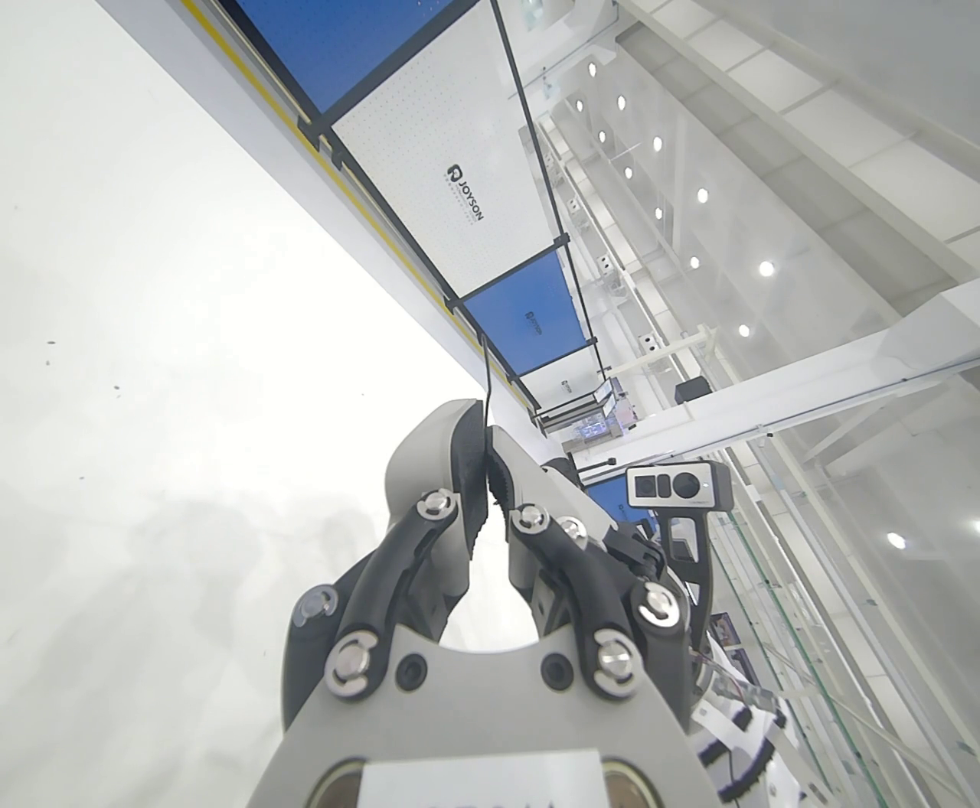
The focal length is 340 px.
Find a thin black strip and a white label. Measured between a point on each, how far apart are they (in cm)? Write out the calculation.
Thin black strip: at (334, 141), depth ≈ 182.5 cm
White label: at (539, 778), depth ≈ 4.7 cm
Gap across the image ≈ 177.4 cm
Depth gap = 182.5 - 4.7 = 177.8 cm
Distance = √(gap across the image² + depth gap²) = √(177.4² + 177.8²) = 251.2 cm
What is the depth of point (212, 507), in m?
0.195
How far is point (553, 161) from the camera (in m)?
5.086
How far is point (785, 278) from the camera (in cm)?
339.7
